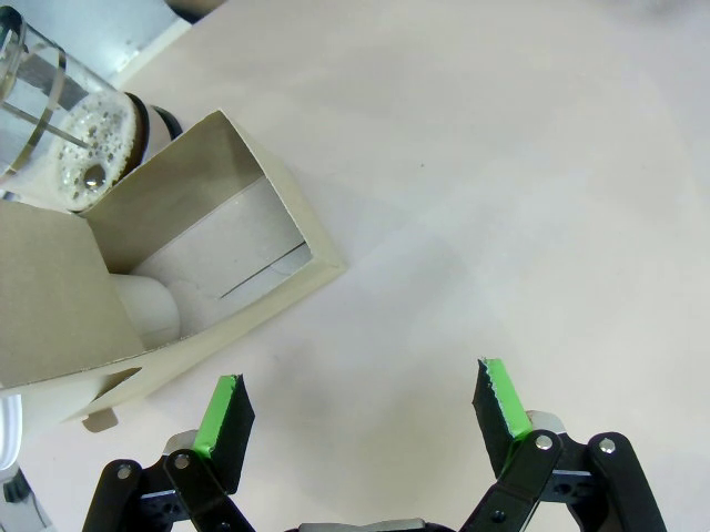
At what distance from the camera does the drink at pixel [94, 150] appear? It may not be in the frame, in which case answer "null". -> 17.3 cm
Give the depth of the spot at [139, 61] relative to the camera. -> 28.4 cm
